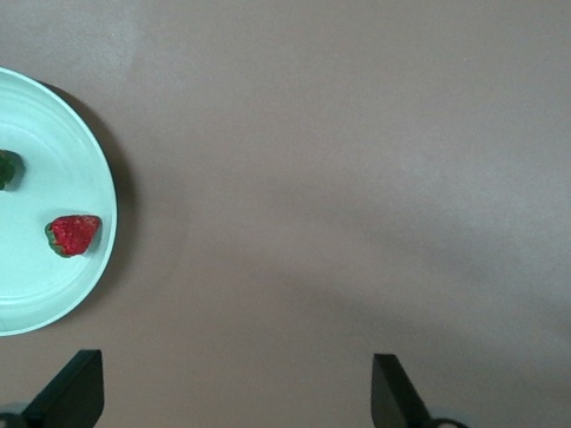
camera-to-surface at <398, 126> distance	342 millimetres
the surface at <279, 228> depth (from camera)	352 millimetres
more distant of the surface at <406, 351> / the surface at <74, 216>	the surface at <406, 351>
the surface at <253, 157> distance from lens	341 millimetres
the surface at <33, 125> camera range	324 millimetres
